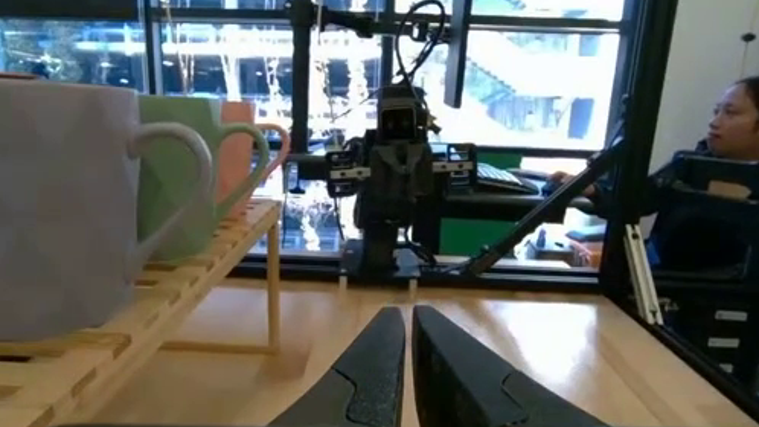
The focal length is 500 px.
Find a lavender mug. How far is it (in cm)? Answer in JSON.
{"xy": [19, 202], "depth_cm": 17.6}
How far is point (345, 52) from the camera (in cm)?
311.0
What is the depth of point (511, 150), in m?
3.59
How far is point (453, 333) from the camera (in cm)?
9.0
